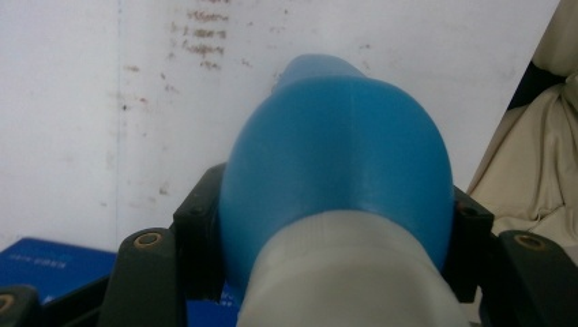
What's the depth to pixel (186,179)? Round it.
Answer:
I'd estimate 26 cm.
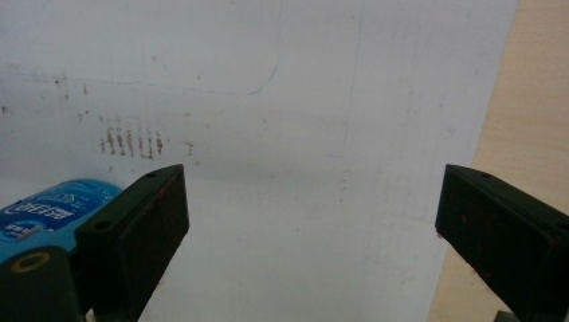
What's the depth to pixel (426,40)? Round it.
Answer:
I'd estimate 25 cm.
